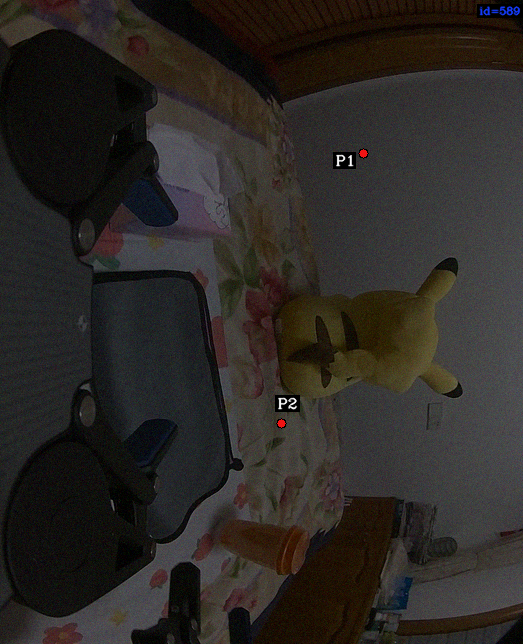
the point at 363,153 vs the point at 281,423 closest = point at 281,423
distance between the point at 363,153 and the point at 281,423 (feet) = 4.9
